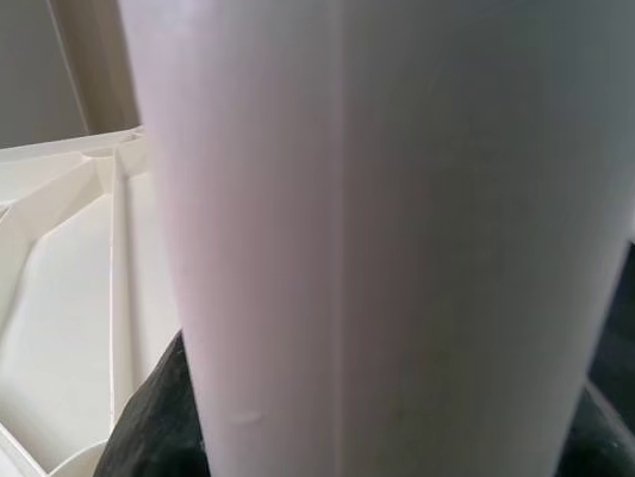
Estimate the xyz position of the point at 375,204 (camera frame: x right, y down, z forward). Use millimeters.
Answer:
(5, -3, 44)

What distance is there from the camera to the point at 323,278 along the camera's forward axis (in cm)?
4.8

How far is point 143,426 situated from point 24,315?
0.242m

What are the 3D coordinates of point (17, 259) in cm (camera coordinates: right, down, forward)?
(-20.2, 1.4, 31.4)

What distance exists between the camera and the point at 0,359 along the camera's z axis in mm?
224

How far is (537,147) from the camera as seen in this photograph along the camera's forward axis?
4.4 centimetres

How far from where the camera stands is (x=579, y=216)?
0.164 feet

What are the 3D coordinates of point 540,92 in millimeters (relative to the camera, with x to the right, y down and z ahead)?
(19, -13, 43)

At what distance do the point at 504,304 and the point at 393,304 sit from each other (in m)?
0.012

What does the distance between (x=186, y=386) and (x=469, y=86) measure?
51mm

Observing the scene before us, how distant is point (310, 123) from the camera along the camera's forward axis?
43mm

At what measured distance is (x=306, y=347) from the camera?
0.169ft

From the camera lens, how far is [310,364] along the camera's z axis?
0.170ft

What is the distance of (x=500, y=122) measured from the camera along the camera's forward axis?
0.042 meters

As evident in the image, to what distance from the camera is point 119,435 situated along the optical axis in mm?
60

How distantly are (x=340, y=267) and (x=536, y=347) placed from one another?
25 mm

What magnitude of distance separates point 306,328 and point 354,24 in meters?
0.029
